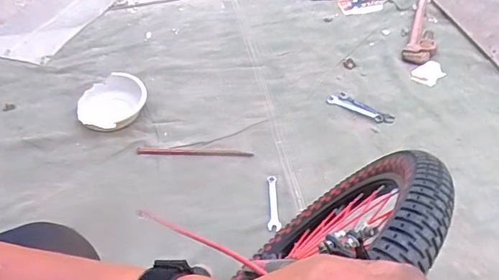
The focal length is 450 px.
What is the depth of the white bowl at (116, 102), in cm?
116.1
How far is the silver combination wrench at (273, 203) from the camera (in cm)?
95.4
